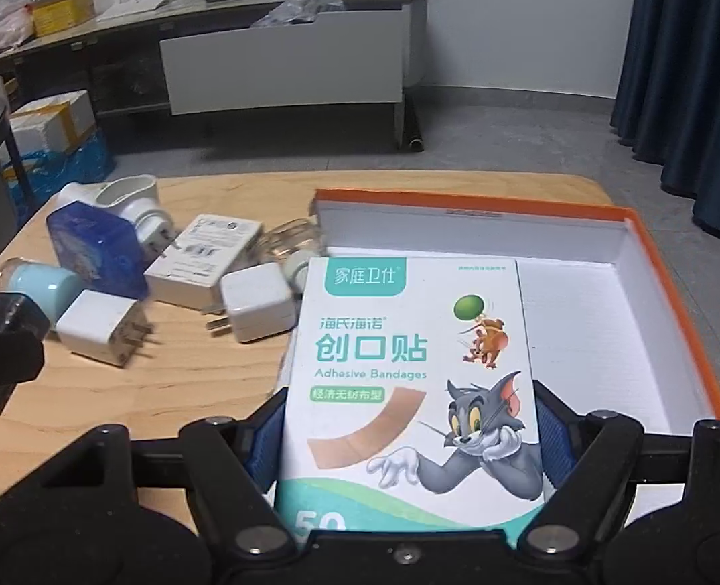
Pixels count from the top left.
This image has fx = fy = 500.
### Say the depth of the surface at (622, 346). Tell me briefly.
The surface at (622, 346) lies at roughly 26.8 cm from the camera.

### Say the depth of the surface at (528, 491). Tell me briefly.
The surface at (528, 491) lies at roughly 10.1 cm from the camera.

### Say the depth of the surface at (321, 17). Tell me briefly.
The surface at (321, 17) lies at roughly 98.0 cm from the camera.

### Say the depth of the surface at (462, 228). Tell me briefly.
The surface at (462, 228) lies at roughly 32.9 cm from the camera.

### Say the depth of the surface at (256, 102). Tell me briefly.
The surface at (256, 102) lies at roughly 111.7 cm from the camera.

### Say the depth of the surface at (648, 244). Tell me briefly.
The surface at (648, 244) lies at roughly 27.6 cm from the camera.

